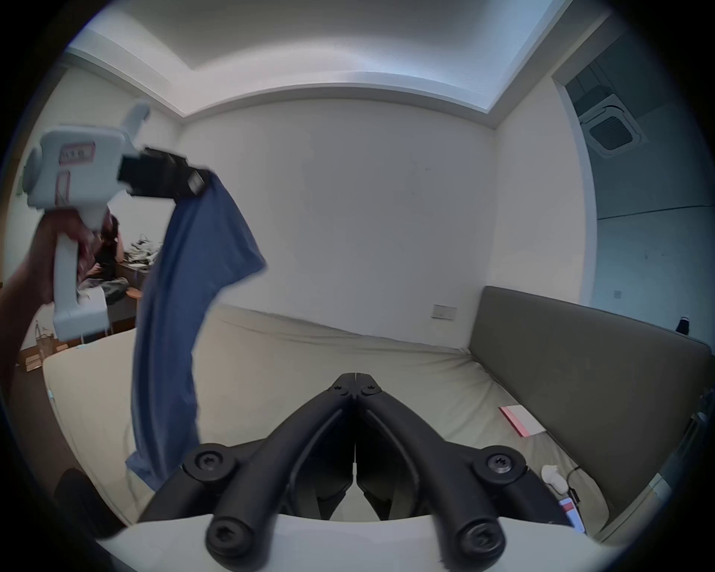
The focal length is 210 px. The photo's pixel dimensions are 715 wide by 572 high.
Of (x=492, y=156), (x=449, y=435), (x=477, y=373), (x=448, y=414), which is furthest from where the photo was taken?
(x=492, y=156)

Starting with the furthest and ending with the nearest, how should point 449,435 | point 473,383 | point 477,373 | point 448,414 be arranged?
point 477,373, point 473,383, point 448,414, point 449,435

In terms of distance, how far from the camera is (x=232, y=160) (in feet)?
4.657

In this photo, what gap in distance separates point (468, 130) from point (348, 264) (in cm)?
149.0

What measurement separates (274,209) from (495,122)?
1.954 meters

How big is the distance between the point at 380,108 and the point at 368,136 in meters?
0.319

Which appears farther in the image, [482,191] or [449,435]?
[482,191]

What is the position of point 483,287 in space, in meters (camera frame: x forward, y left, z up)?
(1.352, -0.911, -0.010)

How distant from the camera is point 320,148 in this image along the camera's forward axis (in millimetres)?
1369

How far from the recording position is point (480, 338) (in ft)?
4.070

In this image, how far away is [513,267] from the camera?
107.2 cm

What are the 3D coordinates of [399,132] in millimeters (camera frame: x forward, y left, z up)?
(1314, -321, 1177)

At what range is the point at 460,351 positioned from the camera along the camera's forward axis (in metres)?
1.365

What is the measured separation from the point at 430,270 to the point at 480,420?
1.002 meters

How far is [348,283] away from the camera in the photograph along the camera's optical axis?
145.0cm

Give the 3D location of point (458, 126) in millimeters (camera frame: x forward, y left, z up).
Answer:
(1266, -820, 1300)

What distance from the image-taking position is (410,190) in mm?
1357

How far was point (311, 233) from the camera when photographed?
1434mm

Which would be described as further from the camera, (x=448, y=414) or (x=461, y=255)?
(x=461, y=255)

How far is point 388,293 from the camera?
4.715ft

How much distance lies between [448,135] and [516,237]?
950 millimetres

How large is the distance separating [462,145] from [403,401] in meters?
1.768

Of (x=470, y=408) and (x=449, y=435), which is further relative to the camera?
(x=470, y=408)
